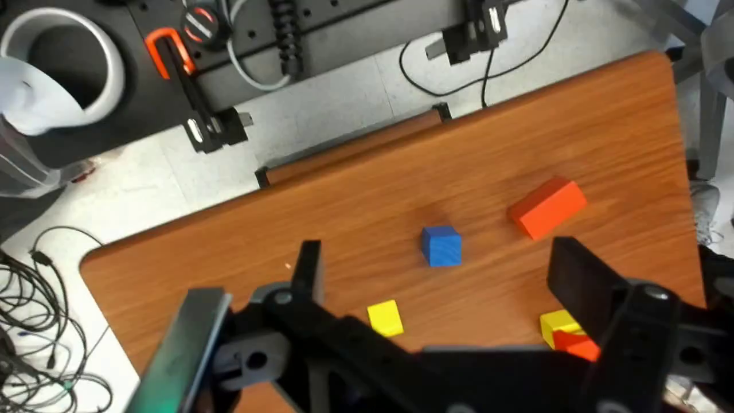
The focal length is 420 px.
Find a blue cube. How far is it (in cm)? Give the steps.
Pixel: (442, 248)
Edges: (441, 226), (441, 267)
Span in the image = 267 - 226 = 41 px
Physical span ≈ 4.0 cm
Distance from the camera = focal length · physical span / span in the image = 420 · 4.0 / 41 = 41.0 cm
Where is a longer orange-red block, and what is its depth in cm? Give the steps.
Pixel: (550, 209)
Edges: (518, 228), (578, 185)
Span in the image = √((578 - 518)² + (228 - 185)²) = 74 px
Physical span ≈ 6.7 cm
Distance from the camera = focal length · physical span / span in the image = 420 · 6.7 / 74 = 38.0 cm
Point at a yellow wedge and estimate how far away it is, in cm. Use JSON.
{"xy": [386, 318], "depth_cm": 43.6}
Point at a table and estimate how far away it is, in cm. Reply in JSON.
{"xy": [367, 217], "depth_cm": 41.7}
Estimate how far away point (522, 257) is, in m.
0.439
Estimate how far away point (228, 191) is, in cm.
123.6
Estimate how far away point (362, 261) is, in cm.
42.8
